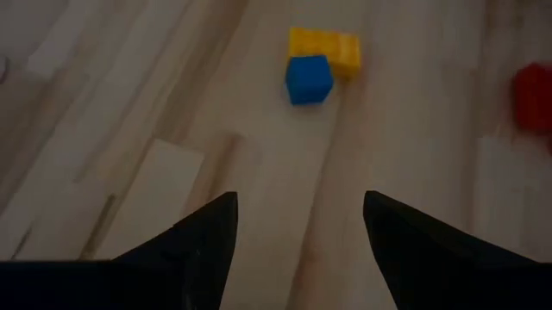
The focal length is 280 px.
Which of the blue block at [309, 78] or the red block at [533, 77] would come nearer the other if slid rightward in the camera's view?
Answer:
The blue block.
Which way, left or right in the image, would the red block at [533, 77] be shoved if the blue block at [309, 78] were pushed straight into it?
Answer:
Right.
